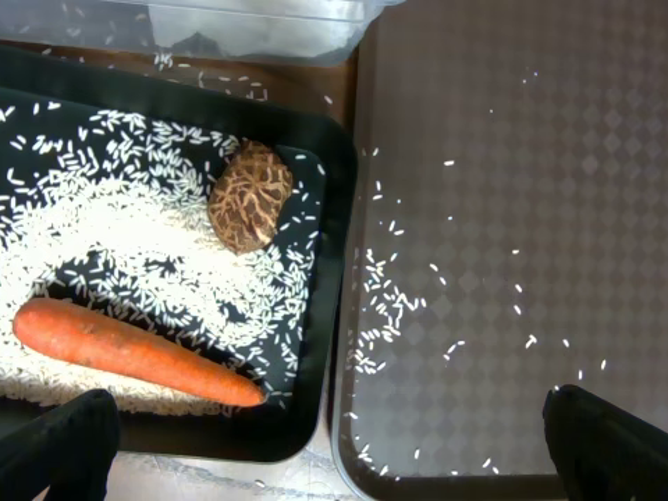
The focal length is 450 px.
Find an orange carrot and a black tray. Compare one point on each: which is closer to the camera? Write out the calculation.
Orange carrot: pixel (77, 336), depth ≈ 22.9 cm
Black tray: pixel (256, 436), depth ≈ 26.2 cm
Comparison: 22.9 < 26.2
Answer: orange carrot
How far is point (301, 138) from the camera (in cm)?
26.8
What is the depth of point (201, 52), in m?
0.27
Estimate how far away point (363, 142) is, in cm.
28.7
